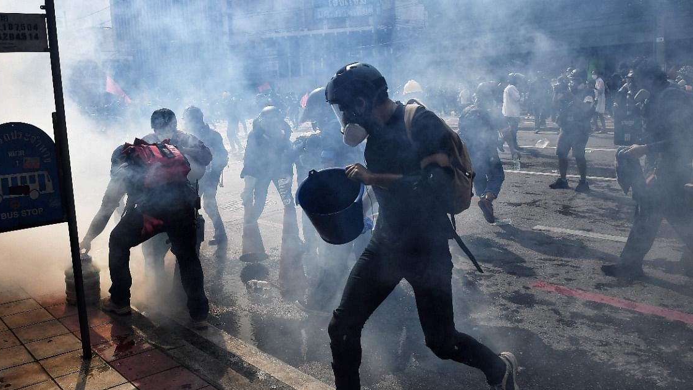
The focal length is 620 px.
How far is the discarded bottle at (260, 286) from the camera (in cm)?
558.2
